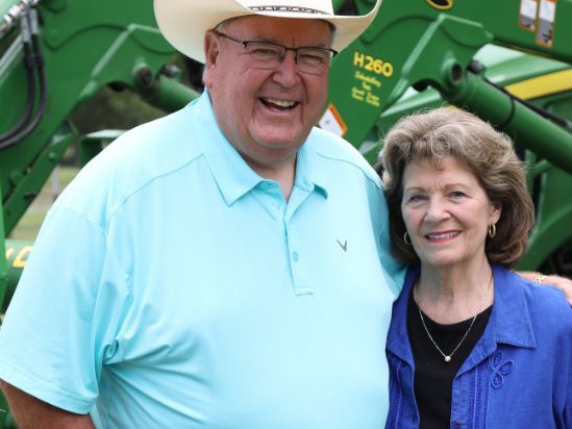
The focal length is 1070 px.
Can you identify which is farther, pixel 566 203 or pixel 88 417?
pixel 566 203

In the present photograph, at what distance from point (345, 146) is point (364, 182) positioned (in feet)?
0.38

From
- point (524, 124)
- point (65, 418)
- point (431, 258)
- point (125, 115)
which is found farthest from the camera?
point (125, 115)

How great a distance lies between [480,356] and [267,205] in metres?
0.64

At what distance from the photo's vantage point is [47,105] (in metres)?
4.22

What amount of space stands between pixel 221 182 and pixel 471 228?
67 cm

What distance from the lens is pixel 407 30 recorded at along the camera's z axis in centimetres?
378

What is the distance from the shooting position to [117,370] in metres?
2.19

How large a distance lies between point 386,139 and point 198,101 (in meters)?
0.56

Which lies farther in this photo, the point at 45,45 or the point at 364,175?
the point at 45,45

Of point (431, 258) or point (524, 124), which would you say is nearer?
point (431, 258)

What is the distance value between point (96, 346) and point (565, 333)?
3.66ft

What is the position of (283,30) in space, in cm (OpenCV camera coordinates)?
(0, -40, 235)

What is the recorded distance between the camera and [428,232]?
8.50ft

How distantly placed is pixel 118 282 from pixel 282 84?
1.84ft

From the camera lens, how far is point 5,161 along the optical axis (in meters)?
4.20

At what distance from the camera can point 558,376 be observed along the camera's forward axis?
250 centimetres

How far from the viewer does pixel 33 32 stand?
164 inches

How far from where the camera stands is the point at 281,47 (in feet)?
7.71

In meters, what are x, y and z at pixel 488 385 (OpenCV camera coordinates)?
(0.48, 0.40, 2.49)

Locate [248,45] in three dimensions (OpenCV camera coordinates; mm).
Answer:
(-81, -369, 2338)

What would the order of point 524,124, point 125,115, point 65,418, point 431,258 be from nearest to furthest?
1. point 65,418
2. point 431,258
3. point 524,124
4. point 125,115

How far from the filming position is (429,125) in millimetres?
2651
